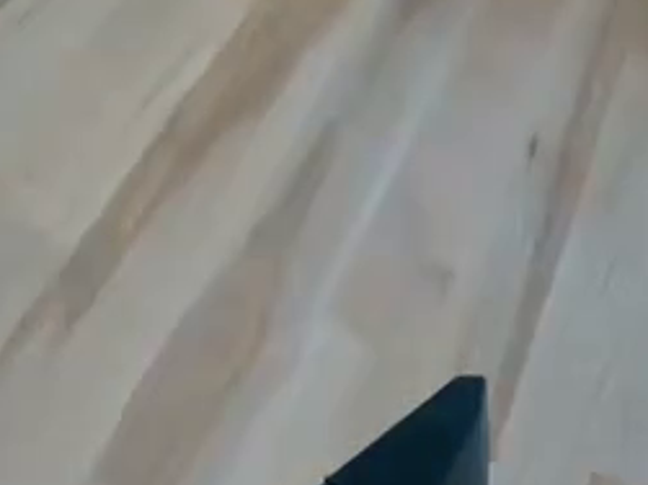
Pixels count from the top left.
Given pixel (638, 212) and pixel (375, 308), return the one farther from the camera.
pixel (638, 212)

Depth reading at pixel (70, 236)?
~32.7 cm

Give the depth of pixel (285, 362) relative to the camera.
~32.6 cm

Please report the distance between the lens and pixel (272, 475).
~30.7 cm

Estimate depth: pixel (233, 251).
~34.0 cm

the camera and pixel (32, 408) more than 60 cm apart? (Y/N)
N

